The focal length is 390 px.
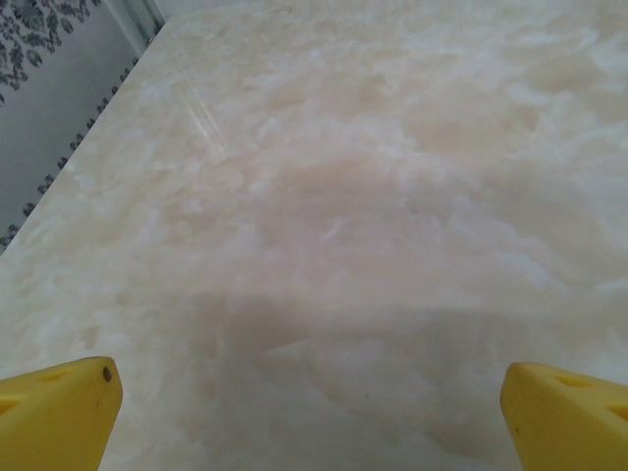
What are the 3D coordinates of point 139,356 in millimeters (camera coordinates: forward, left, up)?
(182, 80, -56)

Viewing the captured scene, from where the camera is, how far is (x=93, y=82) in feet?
1.352

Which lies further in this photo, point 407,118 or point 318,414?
point 407,118

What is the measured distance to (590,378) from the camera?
0.081 meters

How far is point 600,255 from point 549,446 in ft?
0.356

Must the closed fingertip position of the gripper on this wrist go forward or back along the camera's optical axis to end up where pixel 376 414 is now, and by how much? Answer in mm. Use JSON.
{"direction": "forward", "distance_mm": 47}

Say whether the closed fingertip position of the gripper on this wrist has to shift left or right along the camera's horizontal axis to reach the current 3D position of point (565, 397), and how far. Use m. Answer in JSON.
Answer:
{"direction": "right", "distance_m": 0.048}

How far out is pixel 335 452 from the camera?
13.7cm

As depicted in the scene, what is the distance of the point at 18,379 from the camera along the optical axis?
78 millimetres

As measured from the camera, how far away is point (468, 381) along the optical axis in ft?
0.458

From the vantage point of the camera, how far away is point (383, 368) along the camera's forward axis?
15.0 cm

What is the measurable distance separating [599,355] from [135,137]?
0.313 m

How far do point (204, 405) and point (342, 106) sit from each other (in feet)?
0.637

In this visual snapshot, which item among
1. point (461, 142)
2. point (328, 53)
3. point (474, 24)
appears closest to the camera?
point (461, 142)

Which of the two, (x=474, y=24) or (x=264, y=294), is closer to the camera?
(x=264, y=294)

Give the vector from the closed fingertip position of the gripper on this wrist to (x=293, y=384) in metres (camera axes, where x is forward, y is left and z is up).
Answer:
(0.062, 0.006, -0.024)

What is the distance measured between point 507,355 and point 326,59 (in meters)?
0.243

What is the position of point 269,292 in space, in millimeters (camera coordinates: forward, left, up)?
(184, 18, -26)

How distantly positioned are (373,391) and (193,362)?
81 millimetres

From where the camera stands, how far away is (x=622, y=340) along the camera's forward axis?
0.134m

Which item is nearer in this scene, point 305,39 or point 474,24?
point 474,24

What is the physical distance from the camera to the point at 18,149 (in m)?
0.333

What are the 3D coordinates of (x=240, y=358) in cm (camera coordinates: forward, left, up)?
(16.8, 2.9, -5.2)

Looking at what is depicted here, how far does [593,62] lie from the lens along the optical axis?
21.7cm

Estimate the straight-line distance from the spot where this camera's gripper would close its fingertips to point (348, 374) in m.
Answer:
0.063

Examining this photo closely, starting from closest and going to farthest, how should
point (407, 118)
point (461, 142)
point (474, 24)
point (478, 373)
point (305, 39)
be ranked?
point (478, 373), point (461, 142), point (407, 118), point (474, 24), point (305, 39)

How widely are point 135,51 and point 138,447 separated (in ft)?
1.516
